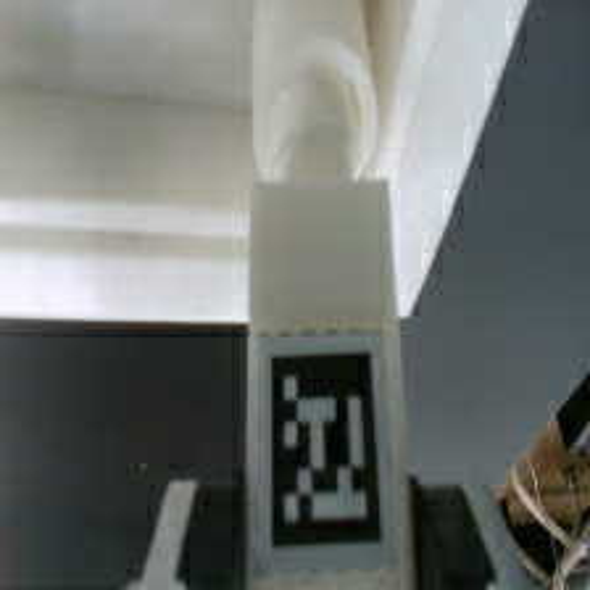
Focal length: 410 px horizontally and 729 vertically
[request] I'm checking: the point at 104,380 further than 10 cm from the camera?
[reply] yes
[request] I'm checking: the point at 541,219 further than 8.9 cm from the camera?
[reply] yes
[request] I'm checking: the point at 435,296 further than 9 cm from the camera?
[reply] yes
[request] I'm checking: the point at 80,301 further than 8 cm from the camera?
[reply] yes
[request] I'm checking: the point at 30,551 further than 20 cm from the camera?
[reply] yes
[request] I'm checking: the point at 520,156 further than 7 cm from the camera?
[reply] yes
